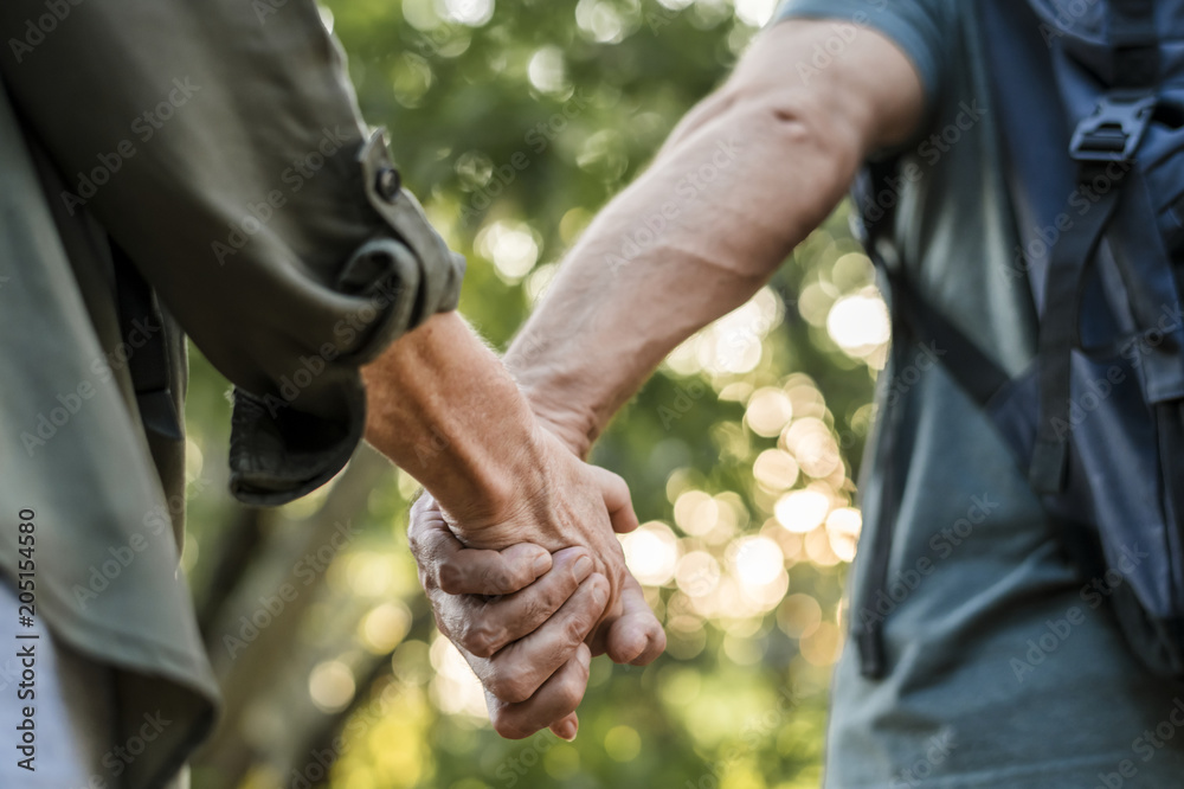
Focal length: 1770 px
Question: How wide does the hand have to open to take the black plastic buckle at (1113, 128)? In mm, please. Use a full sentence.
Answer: The black plastic buckle at (1113, 128) is approximately 35 millimeters in width.

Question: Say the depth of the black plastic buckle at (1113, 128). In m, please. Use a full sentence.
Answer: Seen from the camera, the black plastic buckle at (1113, 128) lies at a depth of 0.916 meters.

